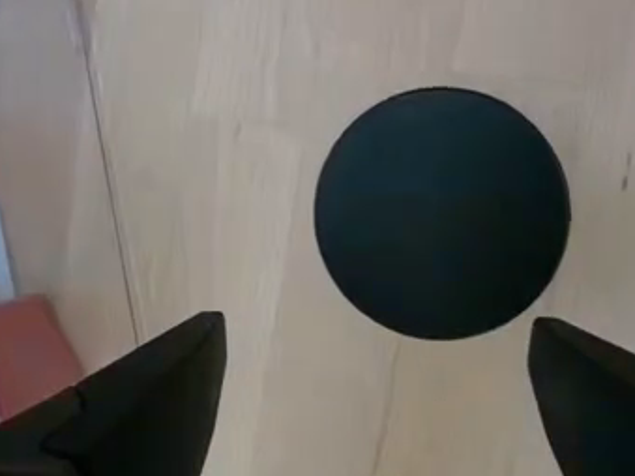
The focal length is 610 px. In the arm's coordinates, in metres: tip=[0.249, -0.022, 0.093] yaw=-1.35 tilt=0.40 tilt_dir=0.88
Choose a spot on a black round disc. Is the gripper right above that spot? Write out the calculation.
Black round disc: at (444, 203)
Going straight down, the gripper lands at: (380, 334)
Gap right in the picture ≈ 0.013 m
Gap up in the picture ≈ 0.025 m
Picture right, in the arm's axes = (cos(yaw), sin(yaw)) = (cos(-1.35), sin(-1.35)) = (0.219, -0.976)
Picture up, in the arm's axes = (-sin(yaw), cos(yaw)) = (0.976, 0.219)
Move = gap right × picture right + gap up × picture up = 0.013 × (0.219, -0.976) + 0.025 × (0.976, 0.219) = (0.027, -0.007) m
Target = tip + move = (0.249, -0.022) + (0.027, -0.007) = (0.276, -0.029) m
Distance to move = √(0.027² + (-0.007)²) = 0.028 m
Lined up (within 0.02 m)? 0.028 ≥ 0.02, so no
